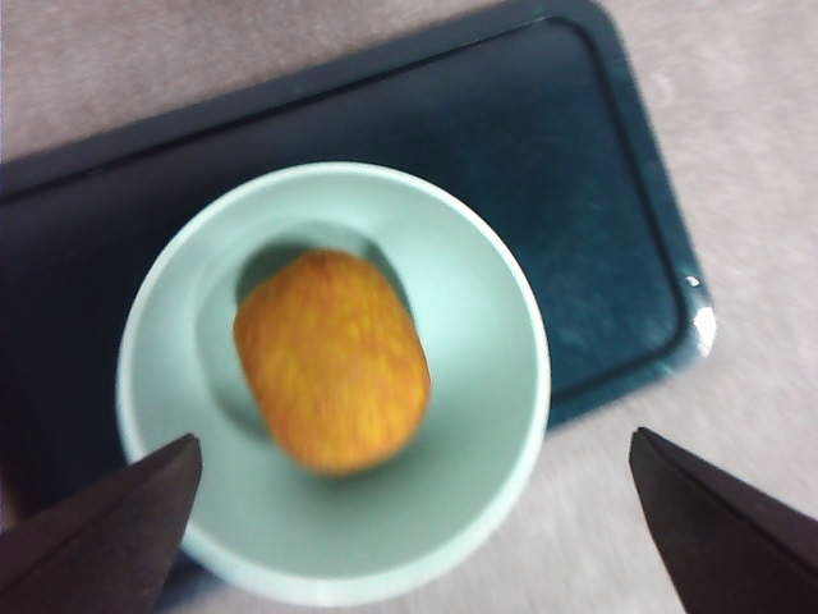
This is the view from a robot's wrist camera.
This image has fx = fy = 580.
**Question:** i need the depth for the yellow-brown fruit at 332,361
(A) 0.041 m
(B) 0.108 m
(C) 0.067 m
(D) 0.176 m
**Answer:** (D) 0.176 m

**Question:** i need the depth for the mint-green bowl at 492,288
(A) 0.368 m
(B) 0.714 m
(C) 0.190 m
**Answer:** (C) 0.190 m

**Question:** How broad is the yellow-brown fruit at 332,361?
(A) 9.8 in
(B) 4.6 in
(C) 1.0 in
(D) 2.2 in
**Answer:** (D) 2.2 in

